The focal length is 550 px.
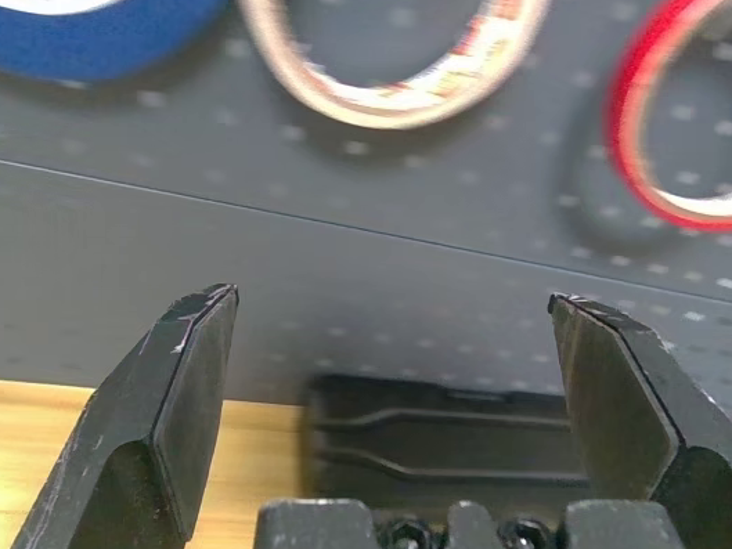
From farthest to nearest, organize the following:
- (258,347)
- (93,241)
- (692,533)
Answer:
(258,347), (93,241), (692,533)

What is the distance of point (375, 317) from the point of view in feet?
0.883

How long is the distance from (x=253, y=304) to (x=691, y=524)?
0.653ft

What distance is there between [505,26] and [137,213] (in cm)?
15.0

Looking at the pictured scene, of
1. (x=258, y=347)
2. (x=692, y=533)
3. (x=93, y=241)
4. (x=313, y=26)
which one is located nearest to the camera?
(x=692, y=533)

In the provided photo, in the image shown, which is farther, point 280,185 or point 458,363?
point 458,363

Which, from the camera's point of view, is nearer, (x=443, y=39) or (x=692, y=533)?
(x=692, y=533)

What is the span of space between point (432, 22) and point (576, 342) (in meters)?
0.122

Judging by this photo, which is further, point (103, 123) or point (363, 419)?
point (363, 419)

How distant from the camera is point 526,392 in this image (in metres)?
0.327

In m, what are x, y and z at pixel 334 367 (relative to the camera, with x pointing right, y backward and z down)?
(-0.017, -0.287, 0.048)

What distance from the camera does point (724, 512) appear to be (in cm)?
7.4

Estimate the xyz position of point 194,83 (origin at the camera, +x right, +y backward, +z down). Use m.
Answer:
(-0.058, -0.183, -0.064)

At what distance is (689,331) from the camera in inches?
12.64

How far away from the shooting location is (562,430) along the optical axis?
1.012 feet

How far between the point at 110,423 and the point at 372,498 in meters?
0.180

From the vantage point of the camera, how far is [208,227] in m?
0.221

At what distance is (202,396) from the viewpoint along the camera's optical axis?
0.101 m

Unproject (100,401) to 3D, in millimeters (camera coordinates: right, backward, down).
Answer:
(-41, -83, 19)

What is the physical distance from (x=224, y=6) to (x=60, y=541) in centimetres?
15.4

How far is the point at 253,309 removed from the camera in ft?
0.829

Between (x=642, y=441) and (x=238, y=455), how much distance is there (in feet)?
0.738

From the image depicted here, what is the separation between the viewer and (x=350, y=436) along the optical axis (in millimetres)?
259
